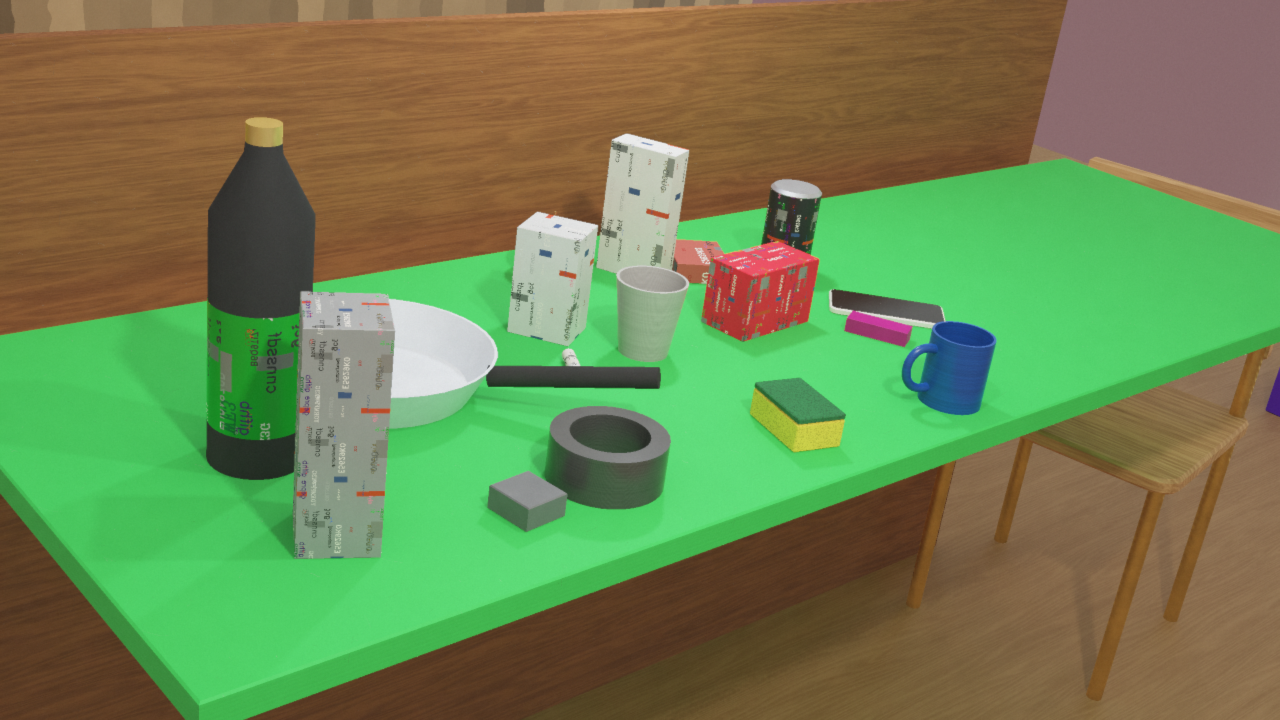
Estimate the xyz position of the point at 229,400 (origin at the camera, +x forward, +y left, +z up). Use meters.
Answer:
(1.269, 0.353, -0.035)

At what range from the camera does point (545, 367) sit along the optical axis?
4.784 feet

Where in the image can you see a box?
[641, 204]

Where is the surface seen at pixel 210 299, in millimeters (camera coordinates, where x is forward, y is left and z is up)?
(1248, 363, 51)

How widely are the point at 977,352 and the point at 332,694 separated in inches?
42.50

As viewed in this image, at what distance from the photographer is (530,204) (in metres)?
1.999

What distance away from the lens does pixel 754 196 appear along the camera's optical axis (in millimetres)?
2296

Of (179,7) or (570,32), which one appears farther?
(179,7)

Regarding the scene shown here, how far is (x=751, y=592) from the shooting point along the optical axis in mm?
2723

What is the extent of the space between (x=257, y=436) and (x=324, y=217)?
22.24 inches

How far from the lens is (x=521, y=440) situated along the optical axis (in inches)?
56.26

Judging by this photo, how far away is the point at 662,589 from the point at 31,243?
1299 mm

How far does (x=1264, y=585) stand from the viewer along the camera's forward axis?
3.137 meters

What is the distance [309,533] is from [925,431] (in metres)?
0.684

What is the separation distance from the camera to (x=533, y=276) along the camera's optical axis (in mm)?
1626

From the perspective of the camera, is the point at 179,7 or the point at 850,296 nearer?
the point at 850,296

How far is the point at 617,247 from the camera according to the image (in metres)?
1.857

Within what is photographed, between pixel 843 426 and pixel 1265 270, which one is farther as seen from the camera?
pixel 1265 270
